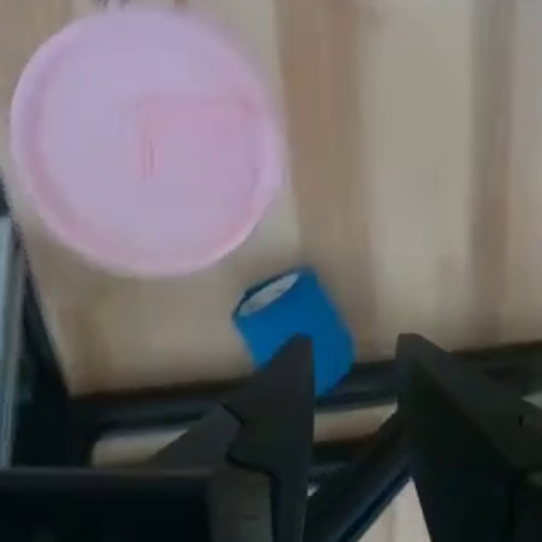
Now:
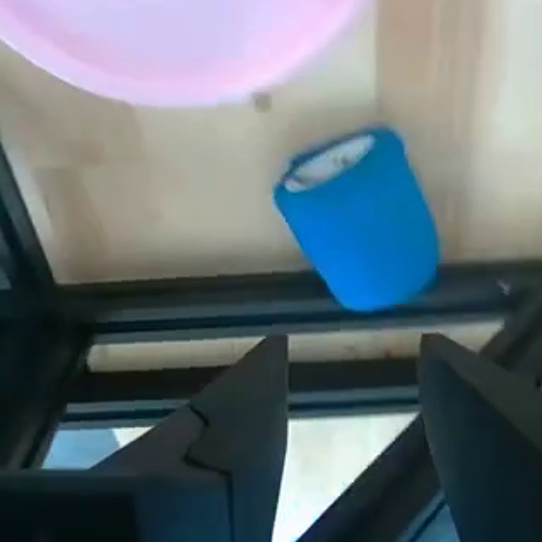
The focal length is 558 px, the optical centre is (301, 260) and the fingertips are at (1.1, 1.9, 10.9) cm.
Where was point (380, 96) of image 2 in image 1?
[303, 246]
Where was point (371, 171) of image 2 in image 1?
[297, 298]
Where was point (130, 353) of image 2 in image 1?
[127, 445]
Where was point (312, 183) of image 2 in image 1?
[258, 307]
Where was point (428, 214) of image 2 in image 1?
[340, 325]
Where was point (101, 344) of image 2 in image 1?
[106, 439]
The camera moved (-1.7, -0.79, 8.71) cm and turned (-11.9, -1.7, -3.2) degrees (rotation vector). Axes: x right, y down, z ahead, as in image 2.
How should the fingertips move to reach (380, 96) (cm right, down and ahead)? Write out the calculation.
In image 1: (303, 246)
Lens distortion: small
With the camera's turn undone = (303, 246) rotated by (11.9, 1.7, 3.2) degrees = (324, 128)
Parallax in x = 324 - 380 = -56 px
Pixels from centre = 324 - 301 = 23 px
Depth = (focal length * move right - pixels from centre * move ahead) / parallax = (558 * (-1.7) - 23 * 8.71) / (-56) = (-948.6 - 200.33) / (-56) = -1148.93 / (-56) = 20.5 cm
Right of the camera = (x - centre x) * depth / focal length = (380 - 301) * 20.5 / 558 = 2.9 cm
Down from the camera = (y - centre y) * depth / focal length = (96 - 260) * 20.5 / 558 = -6.0 cm
From the fingertips = (right, down, depth) - fingertips = (2.9, -6.0, 20.5) - (1.1, 1.9, 10.9) = (1.8, -7.9, 9.6) cm
Between the fingers? no
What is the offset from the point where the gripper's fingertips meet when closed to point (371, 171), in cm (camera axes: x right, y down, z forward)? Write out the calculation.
In image 1: (297, 298)
Lens distortion: small
With the camera's turn undone = (297, 298) rotated by (11.9, 1.7, 3.2) degrees = (315, 182)
Parallax in x = 315 - 371 = -56 px
Pixels from centre = 315 - 301 = 14 px
Depth = (focal length * move right - pixels from centre * move ahead) / parallax = (558 * (-1.7) - 14 * 8.71) / (-56) = (-948.6 - 121.94) / (-56) = -1070.54 / (-56) = 19.1 cm
Right of the camera = (x - centre x) * depth / focal length = (371 - 301) * 19.1 / 558 = 2.4 cm
Down from the camera = (y - centre y) * depth / focal length = (171 - 260) * 19.1 / 558 = -3.0 cm
From the fingertips = (right, down, depth) - fingertips = (2.4, -3.0, 19.1) - (1.1, 1.9, 10.9) = (1.3, -4.9, 8.2) cm
Between the fingers? no
